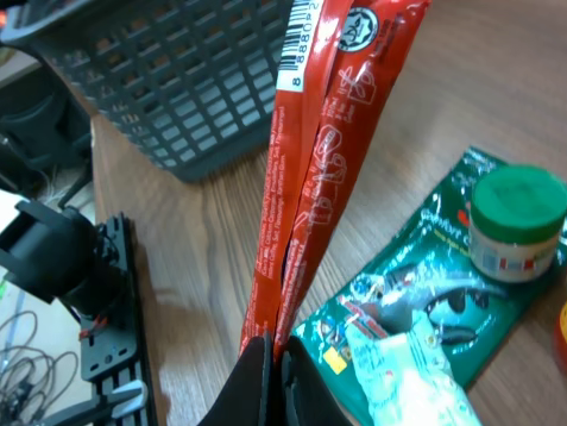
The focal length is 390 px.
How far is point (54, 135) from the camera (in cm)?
199.4
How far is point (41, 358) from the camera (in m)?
1.554
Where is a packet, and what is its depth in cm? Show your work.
Position in the image: (421, 277)
Edge pixels: (403, 227), (508, 329)
Apparent size = sqrt((508 - 403)^2 + (329 - 227)^2) = 146 px
Actual size: about 13.1 cm
Depth = focal length * actual size / apparent size = 390 * 13.1 / 146 = 35.0 cm
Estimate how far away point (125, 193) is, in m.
0.638
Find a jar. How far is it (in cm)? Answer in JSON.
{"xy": [520, 198], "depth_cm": 29.6}
